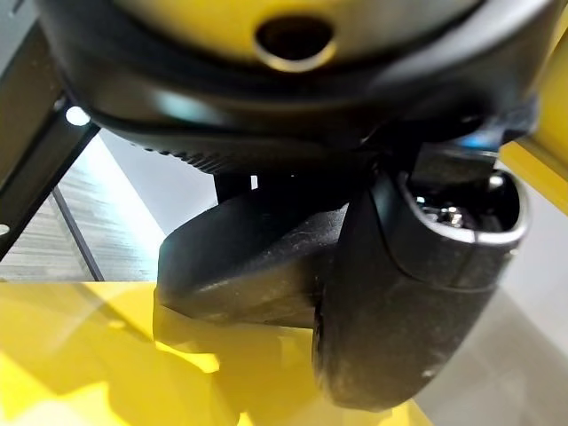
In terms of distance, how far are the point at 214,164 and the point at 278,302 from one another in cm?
4.7

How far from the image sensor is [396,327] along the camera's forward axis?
2.49 inches

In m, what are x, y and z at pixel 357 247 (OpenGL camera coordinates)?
(0.014, -0.005, -0.064)

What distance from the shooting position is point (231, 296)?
90 mm

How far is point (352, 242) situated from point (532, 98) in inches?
1.80

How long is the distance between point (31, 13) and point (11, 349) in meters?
0.101

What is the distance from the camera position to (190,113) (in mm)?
51

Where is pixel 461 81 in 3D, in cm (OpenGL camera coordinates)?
(2.8, 2.4, -4.5)

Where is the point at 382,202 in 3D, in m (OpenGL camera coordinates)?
(0.018, 0.005, -0.057)

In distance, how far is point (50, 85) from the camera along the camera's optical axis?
9.3 cm

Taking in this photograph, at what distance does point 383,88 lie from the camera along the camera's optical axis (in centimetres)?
4.6

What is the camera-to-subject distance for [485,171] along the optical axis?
55 mm

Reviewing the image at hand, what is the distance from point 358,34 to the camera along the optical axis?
4.2cm

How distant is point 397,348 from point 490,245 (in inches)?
1.31

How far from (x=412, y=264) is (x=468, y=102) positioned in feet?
0.104

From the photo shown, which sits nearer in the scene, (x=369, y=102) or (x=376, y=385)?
(x=369, y=102)

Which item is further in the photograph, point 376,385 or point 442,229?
point 376,385

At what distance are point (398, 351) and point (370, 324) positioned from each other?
0.011m

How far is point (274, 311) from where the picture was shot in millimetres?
93

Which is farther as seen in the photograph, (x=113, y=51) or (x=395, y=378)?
(x=395, y=378)

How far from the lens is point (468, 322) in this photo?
6.0cm
